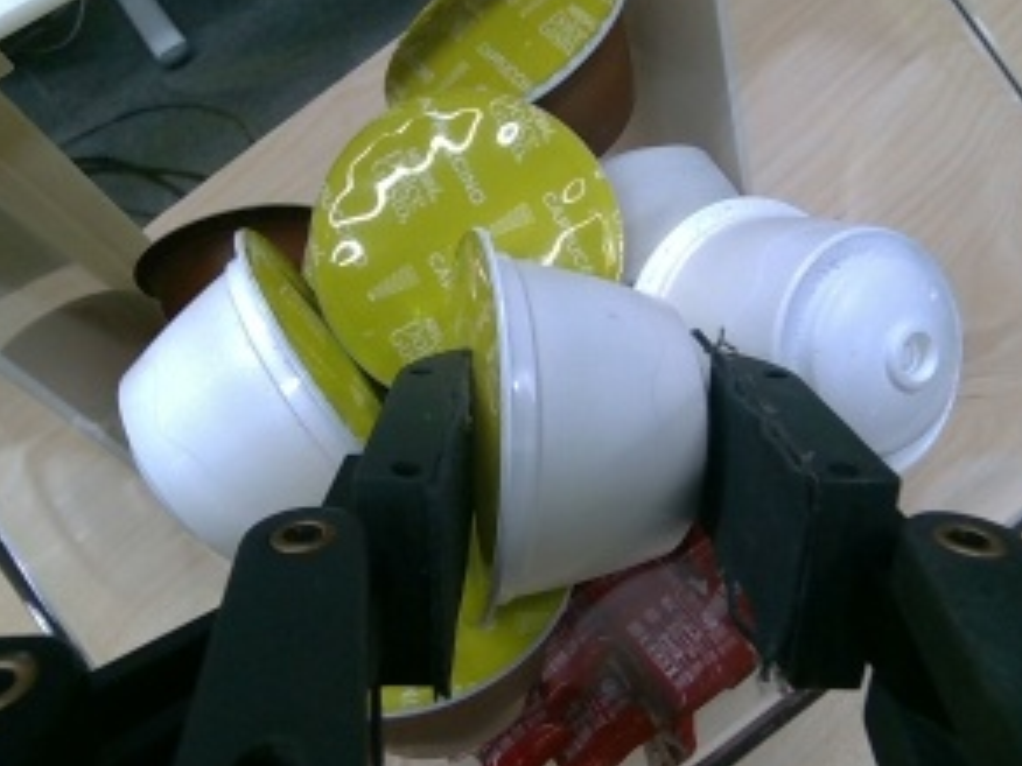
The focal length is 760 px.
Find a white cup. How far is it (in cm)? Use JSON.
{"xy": [820, 292], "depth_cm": 10.6}
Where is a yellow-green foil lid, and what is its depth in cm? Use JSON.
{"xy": [526, 12], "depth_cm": 14.0}
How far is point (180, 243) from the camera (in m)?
0.165
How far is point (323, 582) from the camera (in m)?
0.062
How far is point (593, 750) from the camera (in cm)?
18.3
